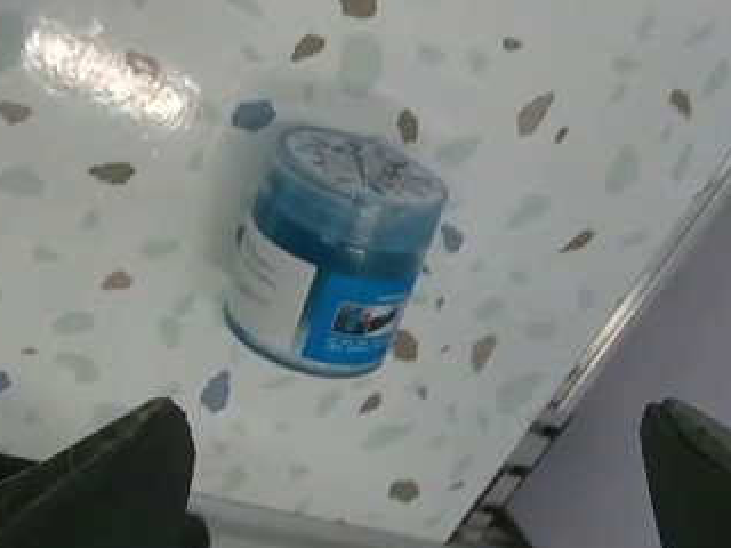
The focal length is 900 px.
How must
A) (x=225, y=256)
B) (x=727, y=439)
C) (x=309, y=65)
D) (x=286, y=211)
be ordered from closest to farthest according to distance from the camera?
(x=727, y=439) → (x=286, y=211) → (x=309, y=65) → (x=225, y=256)

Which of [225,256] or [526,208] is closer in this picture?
[225,256]

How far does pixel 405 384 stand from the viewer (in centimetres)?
42.3

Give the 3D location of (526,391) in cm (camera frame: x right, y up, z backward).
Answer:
(8.2, -6.0, -45.2)

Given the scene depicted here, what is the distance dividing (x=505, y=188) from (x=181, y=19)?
15.3 centimetres

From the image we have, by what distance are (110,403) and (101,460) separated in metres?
0.28

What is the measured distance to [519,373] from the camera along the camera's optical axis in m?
0.44

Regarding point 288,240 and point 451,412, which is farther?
point 451,412

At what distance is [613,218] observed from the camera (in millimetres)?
412

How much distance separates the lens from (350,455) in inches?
17.10

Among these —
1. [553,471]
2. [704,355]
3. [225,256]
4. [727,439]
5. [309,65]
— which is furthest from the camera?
[553,471]

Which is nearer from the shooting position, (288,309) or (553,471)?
(288,309)

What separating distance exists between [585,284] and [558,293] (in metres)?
0.01

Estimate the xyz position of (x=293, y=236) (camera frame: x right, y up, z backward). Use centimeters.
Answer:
(-2.3, 1.2, -30.1)

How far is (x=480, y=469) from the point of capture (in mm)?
470

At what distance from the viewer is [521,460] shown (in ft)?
1.65

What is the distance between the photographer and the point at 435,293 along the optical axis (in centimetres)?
40.0

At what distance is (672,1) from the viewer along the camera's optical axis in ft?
1.19

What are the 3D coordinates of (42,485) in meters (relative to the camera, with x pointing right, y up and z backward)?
(-0.035, -0.023, -0.099)

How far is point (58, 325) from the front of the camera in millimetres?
349

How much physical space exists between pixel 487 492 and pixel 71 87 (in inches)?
12.64

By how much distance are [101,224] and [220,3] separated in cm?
9.1

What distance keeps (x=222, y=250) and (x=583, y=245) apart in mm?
168
